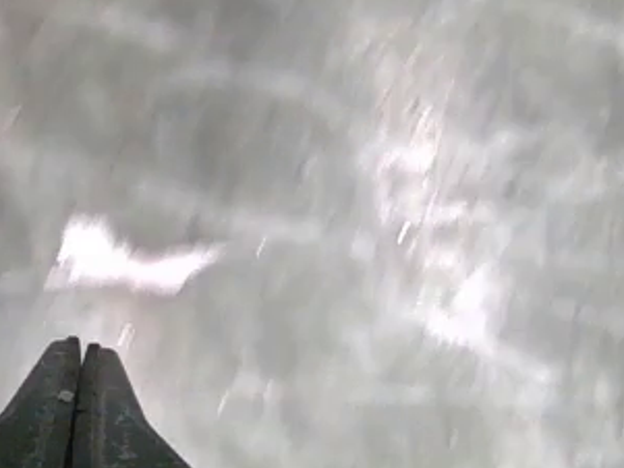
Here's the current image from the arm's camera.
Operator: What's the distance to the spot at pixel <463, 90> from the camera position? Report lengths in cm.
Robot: 18.9
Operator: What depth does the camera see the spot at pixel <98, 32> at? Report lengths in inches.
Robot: 6.7
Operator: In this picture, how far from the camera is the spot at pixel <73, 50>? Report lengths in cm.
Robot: 16.9
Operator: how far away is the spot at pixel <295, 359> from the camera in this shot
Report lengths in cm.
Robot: 19.9
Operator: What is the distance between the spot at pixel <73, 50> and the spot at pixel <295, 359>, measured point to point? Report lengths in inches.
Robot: 3.2
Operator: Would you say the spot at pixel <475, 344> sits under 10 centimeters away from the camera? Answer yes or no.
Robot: No.
